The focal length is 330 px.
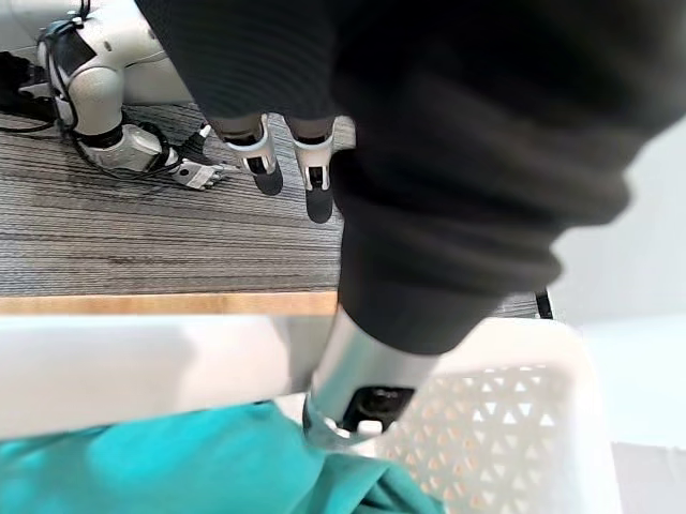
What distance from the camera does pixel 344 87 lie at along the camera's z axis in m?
0.051

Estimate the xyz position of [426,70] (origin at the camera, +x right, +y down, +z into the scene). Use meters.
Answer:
(0.010, -0.026, 0.042)

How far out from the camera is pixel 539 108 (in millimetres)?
41

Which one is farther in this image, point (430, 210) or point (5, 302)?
point (5, 302)

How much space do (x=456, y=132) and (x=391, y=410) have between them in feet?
0.189

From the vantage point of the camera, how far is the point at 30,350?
6.1cm

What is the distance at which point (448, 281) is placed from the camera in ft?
0.170

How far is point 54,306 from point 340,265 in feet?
0.314

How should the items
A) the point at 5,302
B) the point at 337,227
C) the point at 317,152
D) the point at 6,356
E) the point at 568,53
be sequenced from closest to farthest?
the point at 568,53
the point at 6,356
the point at 5,302
the point at 317,152
the point at 337,227

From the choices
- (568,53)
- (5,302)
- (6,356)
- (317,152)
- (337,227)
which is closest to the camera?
(568,53)

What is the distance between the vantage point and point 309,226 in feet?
2.429

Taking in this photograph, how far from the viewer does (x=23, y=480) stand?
3.93 inches

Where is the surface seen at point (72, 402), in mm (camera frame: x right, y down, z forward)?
(-52, 23, 62)

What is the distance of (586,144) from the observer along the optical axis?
43 mm

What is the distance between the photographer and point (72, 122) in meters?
0.402

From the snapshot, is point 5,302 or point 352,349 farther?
point 5,302

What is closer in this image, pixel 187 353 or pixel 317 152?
pixel 187 353

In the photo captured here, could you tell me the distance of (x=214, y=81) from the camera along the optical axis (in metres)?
0.068

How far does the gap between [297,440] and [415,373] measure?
0.237 ft

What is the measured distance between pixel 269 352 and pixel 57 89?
47.4 cm

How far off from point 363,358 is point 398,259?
2.3cm

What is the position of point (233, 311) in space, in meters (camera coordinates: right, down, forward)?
(-0.029, 0.009, 0.082)

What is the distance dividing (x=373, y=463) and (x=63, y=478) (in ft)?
0.347
